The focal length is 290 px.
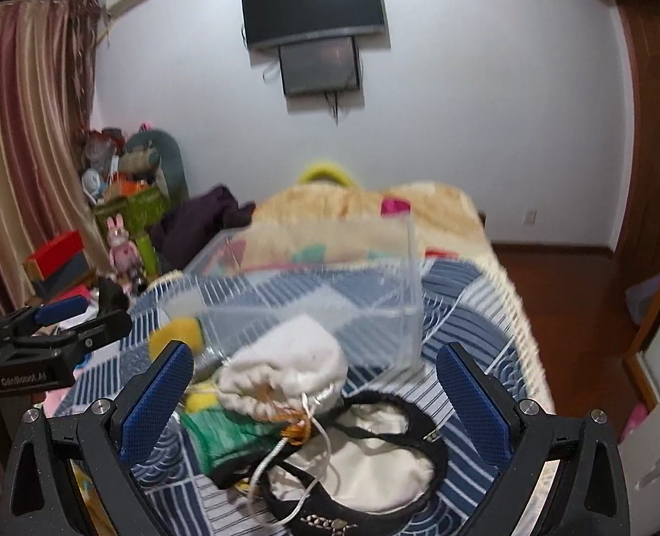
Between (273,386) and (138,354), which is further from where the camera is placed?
(138,354)

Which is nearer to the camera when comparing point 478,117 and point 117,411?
point 117,411

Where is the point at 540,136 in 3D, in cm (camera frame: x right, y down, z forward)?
(122.1, -74.1, 122.3)

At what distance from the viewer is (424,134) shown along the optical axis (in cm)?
136.8

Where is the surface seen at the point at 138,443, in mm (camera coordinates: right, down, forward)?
(-54, 51, 58)

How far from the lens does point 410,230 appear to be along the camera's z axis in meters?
0.308

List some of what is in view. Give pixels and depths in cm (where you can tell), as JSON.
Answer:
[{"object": "yellow-green soft toy", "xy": [227, 432], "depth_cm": 16.3}, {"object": "clear plastic box", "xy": [322, 273]}, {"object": "TV", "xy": [314, 4]}, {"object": "wooden floor", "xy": [572, 292]}, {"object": "bed cover", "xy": [462, 292], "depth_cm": 28.4}, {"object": "white drawstring pouch", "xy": [284, 370], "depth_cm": 16.7}]

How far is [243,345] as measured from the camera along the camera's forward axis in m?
0.262

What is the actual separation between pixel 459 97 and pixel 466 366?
1.599 m

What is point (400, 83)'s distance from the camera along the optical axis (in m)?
1.248

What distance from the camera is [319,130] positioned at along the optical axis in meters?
1.444

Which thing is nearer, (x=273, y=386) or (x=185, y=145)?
(x=273, y=386)

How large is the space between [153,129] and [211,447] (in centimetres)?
195.8

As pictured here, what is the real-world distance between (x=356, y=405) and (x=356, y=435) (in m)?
0.026

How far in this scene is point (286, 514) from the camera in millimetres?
118

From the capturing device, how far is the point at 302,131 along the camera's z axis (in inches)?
57.39

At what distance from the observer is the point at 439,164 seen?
1440 mm

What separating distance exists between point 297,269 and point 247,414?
0.826 ft
